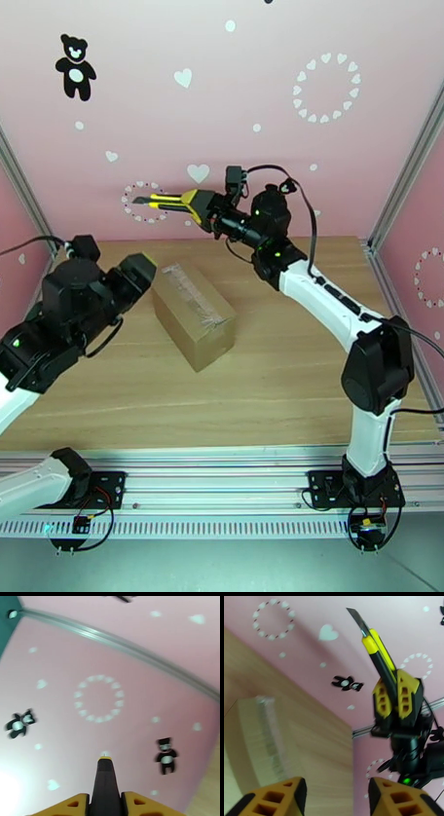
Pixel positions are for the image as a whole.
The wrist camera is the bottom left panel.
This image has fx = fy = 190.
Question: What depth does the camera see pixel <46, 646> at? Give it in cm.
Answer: 65.1 cm

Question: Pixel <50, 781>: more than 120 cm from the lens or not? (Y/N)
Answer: N

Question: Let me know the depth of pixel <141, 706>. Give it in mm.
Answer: 655 mm

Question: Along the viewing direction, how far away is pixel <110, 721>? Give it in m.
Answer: 0.642 m

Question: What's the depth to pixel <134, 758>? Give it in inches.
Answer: 25.1 in

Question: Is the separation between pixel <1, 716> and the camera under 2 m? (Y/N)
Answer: Y

